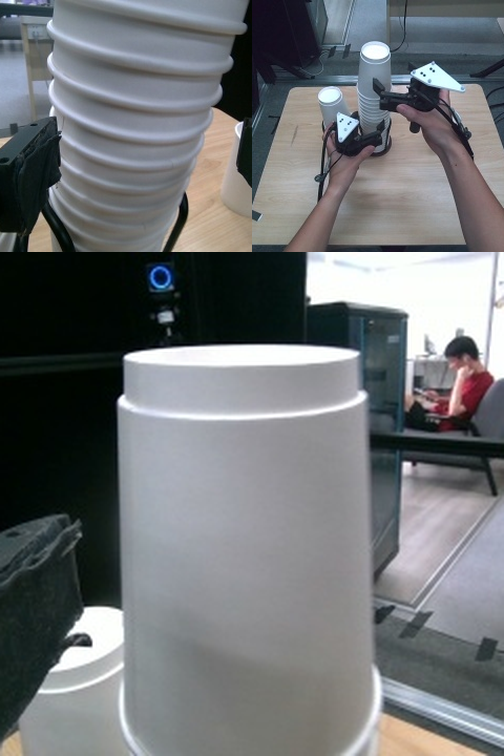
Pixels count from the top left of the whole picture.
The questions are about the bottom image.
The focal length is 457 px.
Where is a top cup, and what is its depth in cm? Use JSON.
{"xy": [244, 557], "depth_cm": 10.5}
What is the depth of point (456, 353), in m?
3.135
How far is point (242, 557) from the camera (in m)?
0.105
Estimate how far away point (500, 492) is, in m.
3.121
